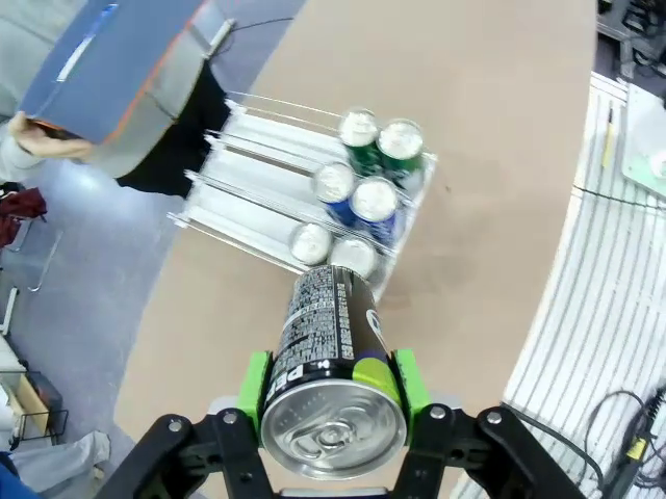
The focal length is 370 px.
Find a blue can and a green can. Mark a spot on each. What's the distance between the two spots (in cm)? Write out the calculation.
Blue can: at (334, 181), depth ~ 42.1 cm
Green can: at (357, 130), depth ~ 42.8 cm
Gap across the image ~ 6.9 cm
Depth gap = 42.8 - 42.1 = 0.7 cm
Straight-line distance = sqrt(gap across the image**2 + depth gap**2) = sqrt(6.9**2 + 0.7**2) = 6.9 cm
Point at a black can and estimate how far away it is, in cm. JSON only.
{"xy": [334, 423], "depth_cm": 10.9}
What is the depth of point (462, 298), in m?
0.498
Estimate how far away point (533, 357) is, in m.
0.569
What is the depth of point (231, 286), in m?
0.585
